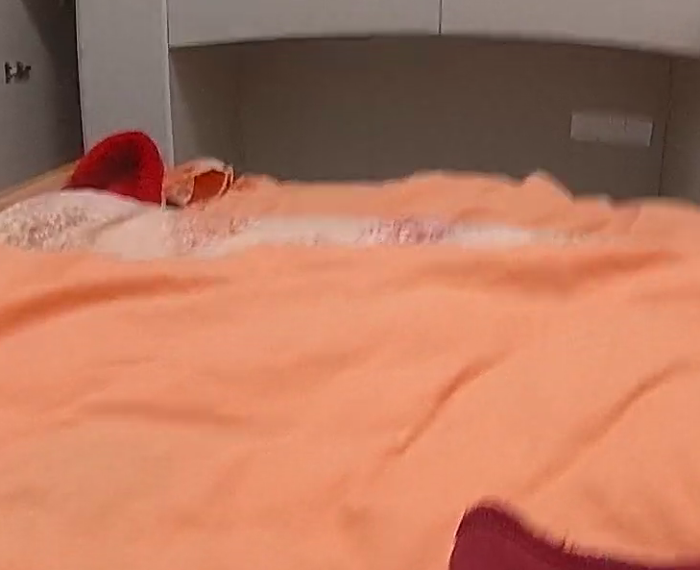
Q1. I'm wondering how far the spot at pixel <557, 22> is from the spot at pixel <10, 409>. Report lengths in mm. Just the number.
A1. 1551

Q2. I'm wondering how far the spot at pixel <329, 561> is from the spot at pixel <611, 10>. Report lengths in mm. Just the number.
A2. 1616

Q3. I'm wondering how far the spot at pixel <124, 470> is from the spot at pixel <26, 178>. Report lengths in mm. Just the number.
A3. 1997

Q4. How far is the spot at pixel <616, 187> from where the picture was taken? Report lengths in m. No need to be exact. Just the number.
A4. 2.14

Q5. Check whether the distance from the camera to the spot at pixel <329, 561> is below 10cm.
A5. nope

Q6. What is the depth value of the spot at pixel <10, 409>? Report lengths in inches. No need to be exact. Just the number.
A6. 14

